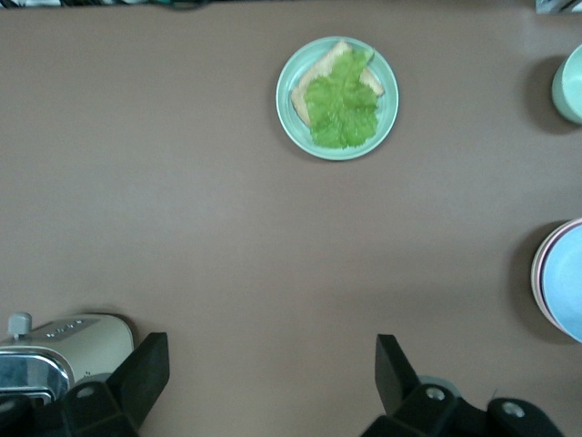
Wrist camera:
Q: The toaster seen at 47,359 - up or down from the gripper's centerline in the wrist image? Tell me briefly.
A: Nudge it down.
Q: Based on this wrist cam shot, is the toaster seen at 47,359 left of where the TCP is now?
A: Yes
Q: Approach-axis distance from fingertips to the toaster seen at 47,359, please. Answer in mm. Roughly is fine. Tell me briefly.
A: Approx. 231 millimeters.
